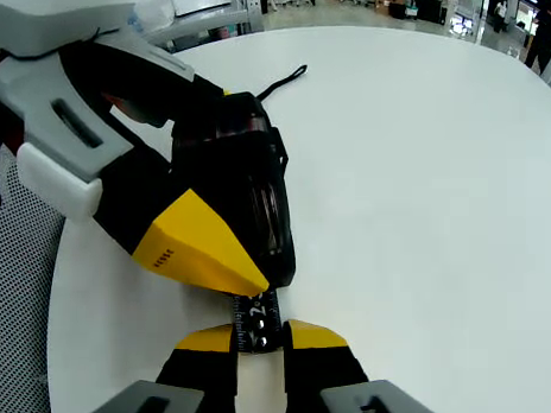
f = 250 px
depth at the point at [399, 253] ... 6 inches.
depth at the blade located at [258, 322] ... 4 inches.
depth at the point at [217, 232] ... 3 inches.
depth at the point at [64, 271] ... 6 inches.
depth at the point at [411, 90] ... 10 inches.
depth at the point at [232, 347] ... 3 inches.
